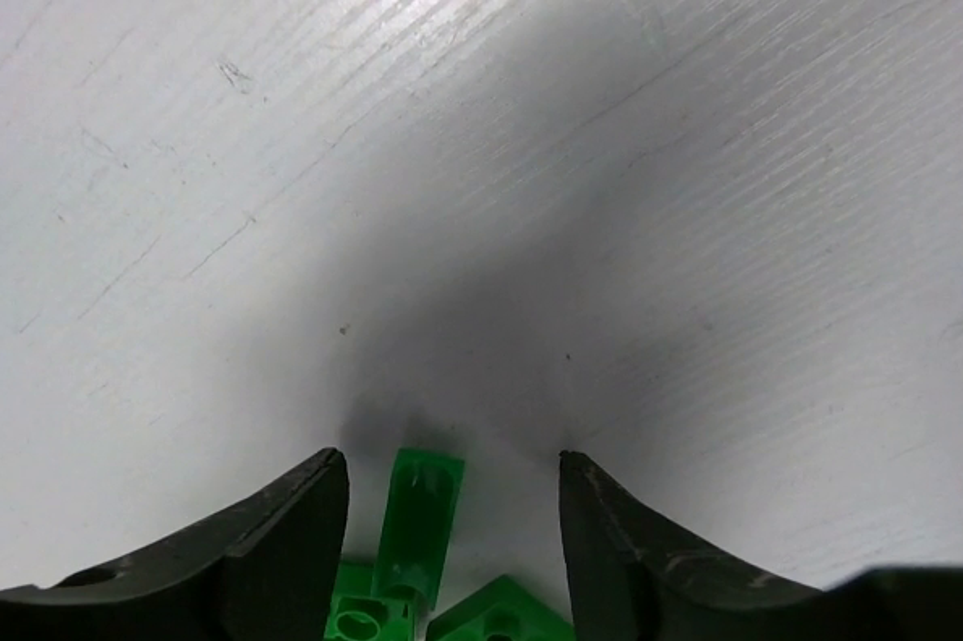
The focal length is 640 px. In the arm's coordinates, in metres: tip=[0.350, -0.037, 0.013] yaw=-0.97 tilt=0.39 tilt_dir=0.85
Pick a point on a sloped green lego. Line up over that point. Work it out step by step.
Sloped green lego: at (502, 640)
Where the gripper would land: (450, 466)
Offset right in the picture ≈ 0.013 m
Offset up in the picture ≈ -0.053 m
Picture right, in the arm's axes = (cos(yaw), sin(yaw)) = (cos(-0.97), sin(-0.97)) = (0.565, -0.825)
Picture up, in the arm's axes = (-sin(yaw), cos(yaw)) = (0.825, 0.565)
Move = offset right · picture right + offset up · picture up = 0.013 · (0.565, -0.825) + (-0.053) · (0.825, 0.565) = (-0.036, -0.041) m
Goal = tip + move = (0.350, -0.037) + (-0.036, -0.041) = (0.314, -0.078) m
Length of the move = √((-0.036)² + (-0.041)²) = 0.055 m
Lined up before the move (within 0.02 m)? 0.055 ≥ 0.02, so no
